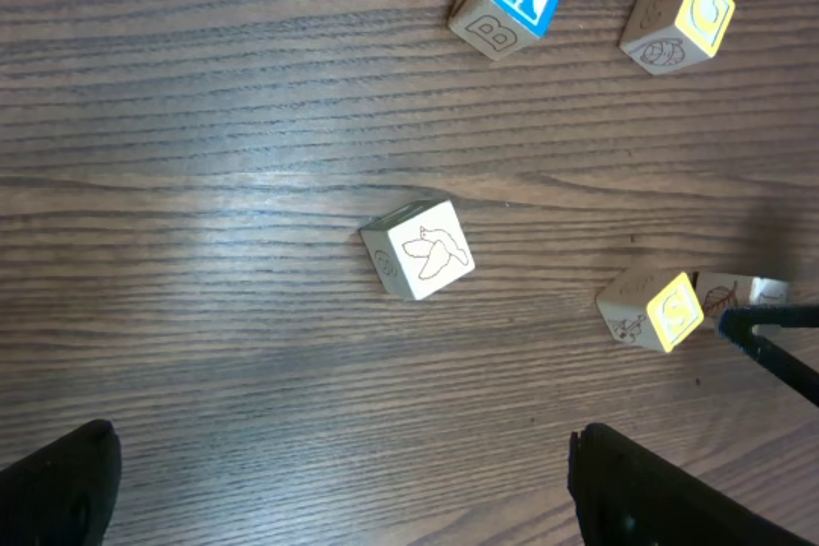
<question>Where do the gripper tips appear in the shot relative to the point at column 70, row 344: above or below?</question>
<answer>The gripper tips appear below the point at column 70, row 344 in the shot.</answer>
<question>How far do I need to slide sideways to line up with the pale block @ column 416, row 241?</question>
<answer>It's 2.9 centimeters right.</answer>
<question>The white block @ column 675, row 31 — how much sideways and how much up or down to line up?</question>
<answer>Shift it 15.2 centimeters right and 7.4 centimeters up.</answer>
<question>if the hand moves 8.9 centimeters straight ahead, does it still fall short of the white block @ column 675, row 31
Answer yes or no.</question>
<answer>Yes</answer>
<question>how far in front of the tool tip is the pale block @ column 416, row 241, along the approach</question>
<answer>Looks like 10.3 centimeters.</answer>
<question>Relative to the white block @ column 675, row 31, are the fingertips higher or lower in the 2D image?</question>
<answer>The fingertips are lower in the 2D image.</answer>
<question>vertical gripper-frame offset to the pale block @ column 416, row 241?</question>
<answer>Move 0.1 centimeters up.</answer>
